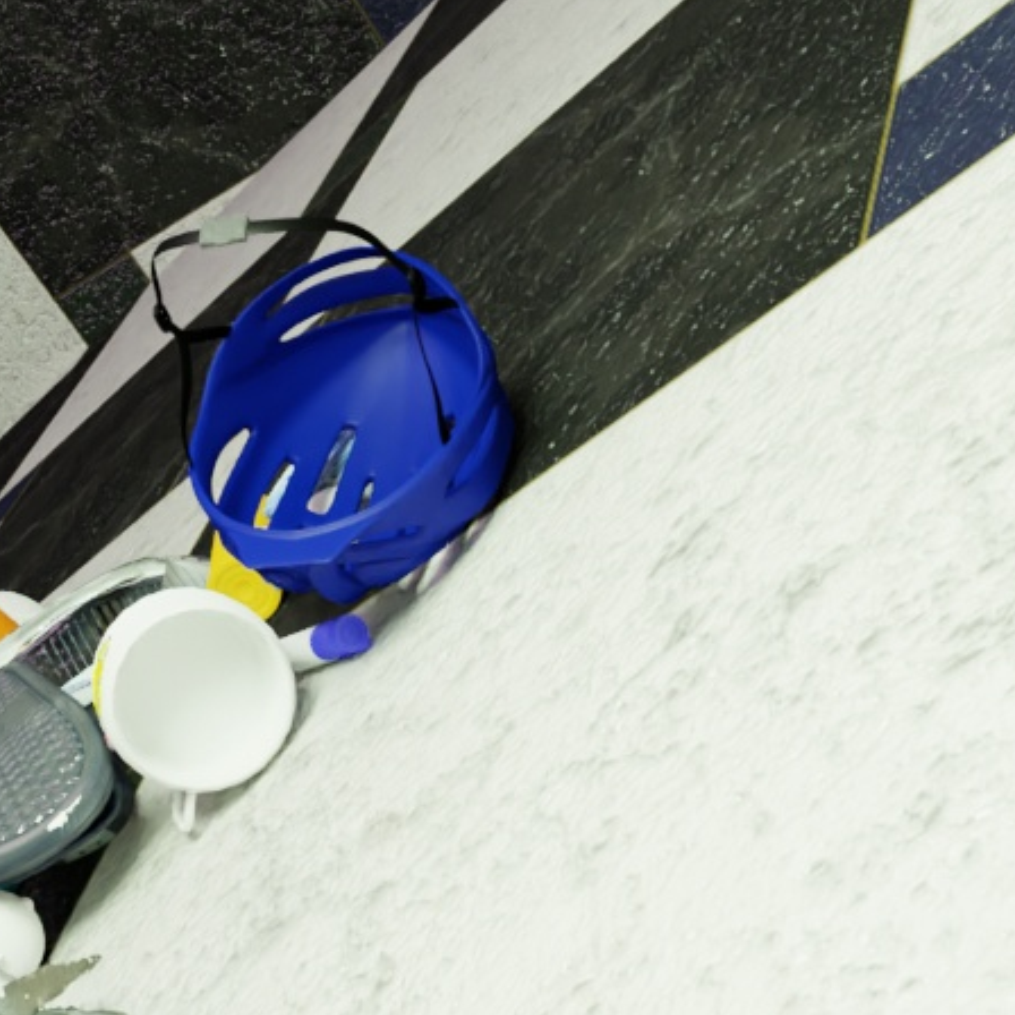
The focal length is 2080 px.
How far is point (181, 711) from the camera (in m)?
0.97
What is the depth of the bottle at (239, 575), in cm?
124.1
